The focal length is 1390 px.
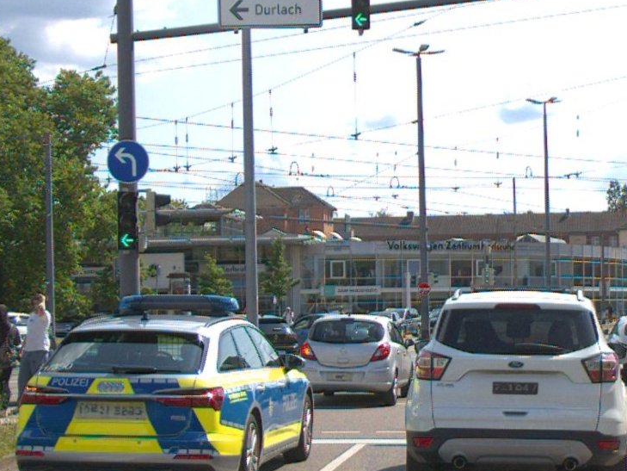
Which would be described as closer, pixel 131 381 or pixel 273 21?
pixel 131 381

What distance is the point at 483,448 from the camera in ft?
34.0

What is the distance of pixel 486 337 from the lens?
34.4 ft

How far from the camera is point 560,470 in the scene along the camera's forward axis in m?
10.5

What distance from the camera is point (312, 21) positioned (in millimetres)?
20428

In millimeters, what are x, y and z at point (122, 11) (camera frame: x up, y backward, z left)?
(3078, -20574, 2739)

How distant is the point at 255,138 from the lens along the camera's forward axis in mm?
27902

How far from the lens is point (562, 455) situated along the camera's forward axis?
1024 cm

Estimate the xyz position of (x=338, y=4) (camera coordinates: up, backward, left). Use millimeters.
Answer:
(3179, -20305, -367)

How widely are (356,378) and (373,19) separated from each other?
5.81 metres

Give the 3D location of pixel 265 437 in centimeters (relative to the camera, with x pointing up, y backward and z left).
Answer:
(-166, -1197, 41)

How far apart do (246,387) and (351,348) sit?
11.9m

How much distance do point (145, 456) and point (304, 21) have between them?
1103 centimetres

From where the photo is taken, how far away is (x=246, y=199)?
2769 cm

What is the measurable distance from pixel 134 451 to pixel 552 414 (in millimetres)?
3138

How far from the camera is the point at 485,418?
1036cm

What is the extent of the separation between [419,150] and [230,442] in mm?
58706

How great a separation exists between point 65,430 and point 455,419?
9.63ft

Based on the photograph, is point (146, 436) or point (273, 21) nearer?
point (146, 436)

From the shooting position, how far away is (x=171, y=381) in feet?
35.1
